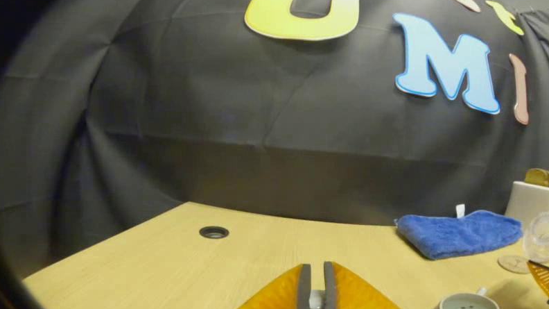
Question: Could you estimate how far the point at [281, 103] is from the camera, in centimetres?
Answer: Maybe 50.3 cm.

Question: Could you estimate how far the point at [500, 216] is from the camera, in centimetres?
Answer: That's 35.4 cm.

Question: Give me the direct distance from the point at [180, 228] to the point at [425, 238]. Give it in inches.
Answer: Approximately 18.4 in.

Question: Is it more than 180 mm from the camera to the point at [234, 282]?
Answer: yes

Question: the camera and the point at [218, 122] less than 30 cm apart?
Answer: no

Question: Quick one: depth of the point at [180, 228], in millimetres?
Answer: It's about 374 mm away.

